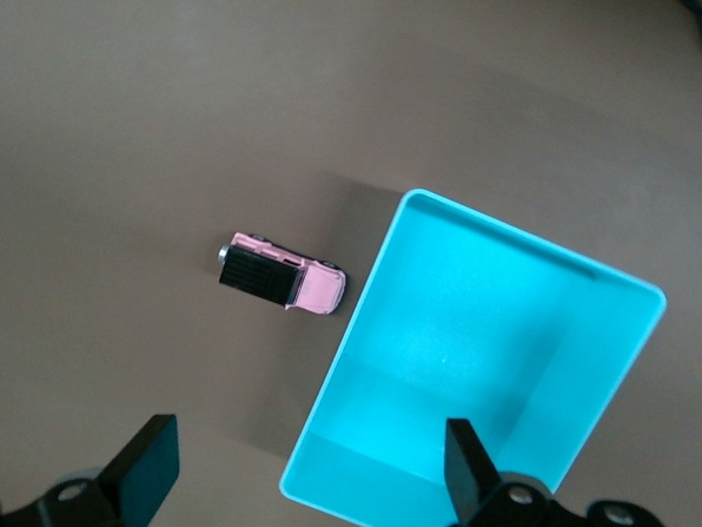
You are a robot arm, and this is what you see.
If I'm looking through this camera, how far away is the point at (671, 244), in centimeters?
Approximately 47.6 cm
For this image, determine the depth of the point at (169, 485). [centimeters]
Approximately 14.4 cm
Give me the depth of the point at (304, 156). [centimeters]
Approximately 47.5 cm
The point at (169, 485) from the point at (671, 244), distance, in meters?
Approximately 0.522 m
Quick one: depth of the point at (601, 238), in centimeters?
Approximately 47.8 cm
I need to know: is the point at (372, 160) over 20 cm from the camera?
Yes
